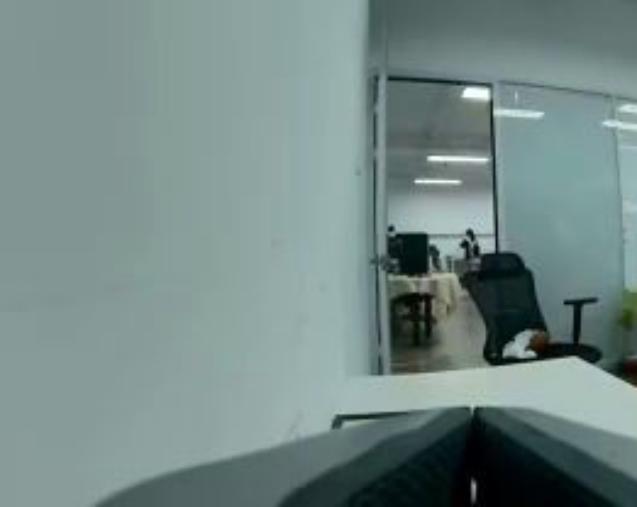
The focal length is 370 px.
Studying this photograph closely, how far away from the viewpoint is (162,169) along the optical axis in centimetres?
17.6

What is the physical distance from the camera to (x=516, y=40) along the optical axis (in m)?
2.22

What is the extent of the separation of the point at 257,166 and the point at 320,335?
13.27 inches

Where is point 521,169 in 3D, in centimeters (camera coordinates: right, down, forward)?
(139.5, -60.9, 226.7)

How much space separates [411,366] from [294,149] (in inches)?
113.41

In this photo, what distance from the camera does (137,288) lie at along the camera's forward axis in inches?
6.23

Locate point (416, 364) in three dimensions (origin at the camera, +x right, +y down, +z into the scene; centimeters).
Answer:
(78.7, 96.9, 303.8)

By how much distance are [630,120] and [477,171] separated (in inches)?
56.07

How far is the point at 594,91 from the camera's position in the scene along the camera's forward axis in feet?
6.98

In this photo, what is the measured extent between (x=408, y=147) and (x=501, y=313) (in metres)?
1.53

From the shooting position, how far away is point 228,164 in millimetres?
250

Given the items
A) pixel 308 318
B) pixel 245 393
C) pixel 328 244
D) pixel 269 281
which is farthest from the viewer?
pixel 328 244

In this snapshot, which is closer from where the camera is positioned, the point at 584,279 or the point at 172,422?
the point at 172,422

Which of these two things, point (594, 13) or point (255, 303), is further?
point (594, 13)

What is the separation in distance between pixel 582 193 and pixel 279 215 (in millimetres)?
2668

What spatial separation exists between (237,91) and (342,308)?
66.8 cm

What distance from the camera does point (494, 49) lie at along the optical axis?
7.369 feet

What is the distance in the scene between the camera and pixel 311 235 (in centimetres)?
54.0

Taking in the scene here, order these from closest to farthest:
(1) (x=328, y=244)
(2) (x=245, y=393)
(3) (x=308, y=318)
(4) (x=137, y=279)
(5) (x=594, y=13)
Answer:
(4) (x=137, y=279) < (2) (x=245, y=393) < (3) (x=308, y=318) < (1) (x=328, y=244) < (5) (x=594, y=13)

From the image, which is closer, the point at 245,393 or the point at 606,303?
the point at 245,393

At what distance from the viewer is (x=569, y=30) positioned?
214.0 cm

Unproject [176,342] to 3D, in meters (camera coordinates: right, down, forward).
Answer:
(-0.069, 0.042, 0.185)

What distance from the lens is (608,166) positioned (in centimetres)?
213.9
